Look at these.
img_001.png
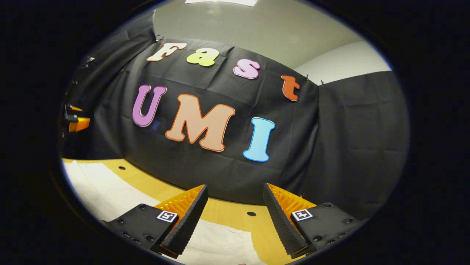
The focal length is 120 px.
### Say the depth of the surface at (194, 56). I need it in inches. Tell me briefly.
About 24.6 inches from the camera.

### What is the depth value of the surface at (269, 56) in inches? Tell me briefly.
Around 70.1 inches.

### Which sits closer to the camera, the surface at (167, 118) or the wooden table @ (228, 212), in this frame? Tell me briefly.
Going with the wooden table @ (228, 212).

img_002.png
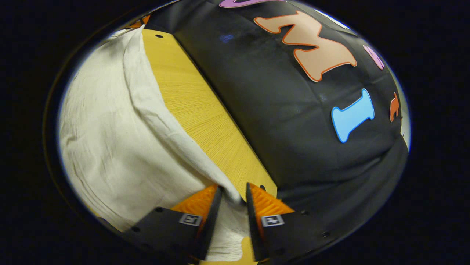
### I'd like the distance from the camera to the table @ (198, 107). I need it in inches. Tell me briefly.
Roughly 12.5 inches.

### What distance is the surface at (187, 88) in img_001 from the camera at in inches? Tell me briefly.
Depth: 25.0 inches.

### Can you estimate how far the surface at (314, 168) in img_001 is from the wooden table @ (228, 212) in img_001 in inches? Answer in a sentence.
That's roughly 28.4 inches.

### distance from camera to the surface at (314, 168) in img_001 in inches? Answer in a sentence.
It's roughly 29.2 inches from the lens.

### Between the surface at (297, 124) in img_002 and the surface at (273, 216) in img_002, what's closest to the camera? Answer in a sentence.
I'd say the surface at (273, 216) in img_002.

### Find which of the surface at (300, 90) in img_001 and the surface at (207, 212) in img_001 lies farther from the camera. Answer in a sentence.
The farther one is the surface at (300, 90) in img_001.

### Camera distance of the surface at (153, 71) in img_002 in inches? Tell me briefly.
Around 8.4 inches.

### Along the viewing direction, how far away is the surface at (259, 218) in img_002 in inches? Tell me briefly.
Looks like 2.8 inches.

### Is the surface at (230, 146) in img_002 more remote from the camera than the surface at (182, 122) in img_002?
Yep.

